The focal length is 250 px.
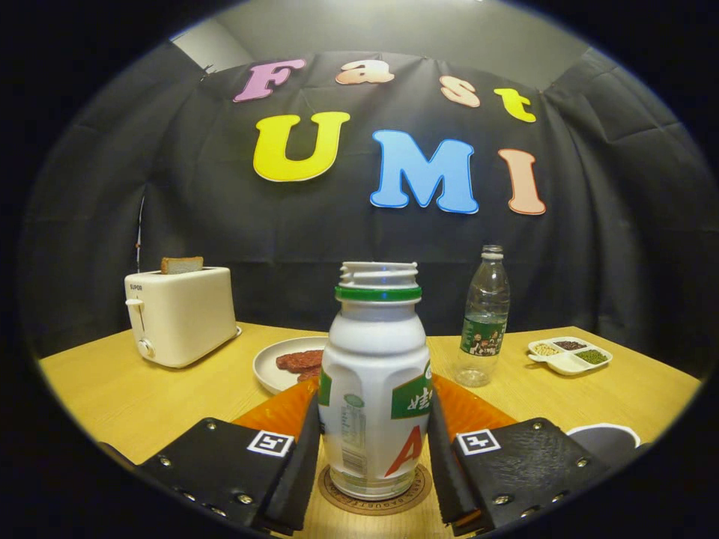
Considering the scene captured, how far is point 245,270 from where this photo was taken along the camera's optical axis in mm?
684

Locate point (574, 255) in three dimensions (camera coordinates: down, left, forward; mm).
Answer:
(-68, -762, 626)

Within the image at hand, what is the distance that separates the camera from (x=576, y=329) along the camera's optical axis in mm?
421

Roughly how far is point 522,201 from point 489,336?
0.687 metres

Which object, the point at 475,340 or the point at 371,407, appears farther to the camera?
the point at 475,340

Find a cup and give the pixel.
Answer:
(604, 434)

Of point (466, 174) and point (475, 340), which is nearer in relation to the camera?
point (475, 340)

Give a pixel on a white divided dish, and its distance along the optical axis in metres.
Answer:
(568, 354), 0.262 metres

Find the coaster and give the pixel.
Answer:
(377,506)

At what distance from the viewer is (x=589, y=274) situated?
0.591 metres

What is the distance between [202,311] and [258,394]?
19.2 cm

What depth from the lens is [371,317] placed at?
0.095 meters

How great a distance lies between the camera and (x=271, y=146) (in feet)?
2.235

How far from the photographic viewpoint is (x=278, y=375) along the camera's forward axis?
27.6 cm

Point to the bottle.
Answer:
(375, 388)

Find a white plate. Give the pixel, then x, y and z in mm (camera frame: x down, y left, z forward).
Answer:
(267, 368), at (149, 126, 287)

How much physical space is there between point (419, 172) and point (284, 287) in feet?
1.856

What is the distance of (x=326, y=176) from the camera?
0.688 meters

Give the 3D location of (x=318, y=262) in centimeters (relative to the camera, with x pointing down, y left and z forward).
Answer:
(-2.4, 11.6, 69.0)

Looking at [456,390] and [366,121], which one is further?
[366,121]

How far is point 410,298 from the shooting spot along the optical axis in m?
0.097

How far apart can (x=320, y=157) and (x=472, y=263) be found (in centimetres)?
60.4
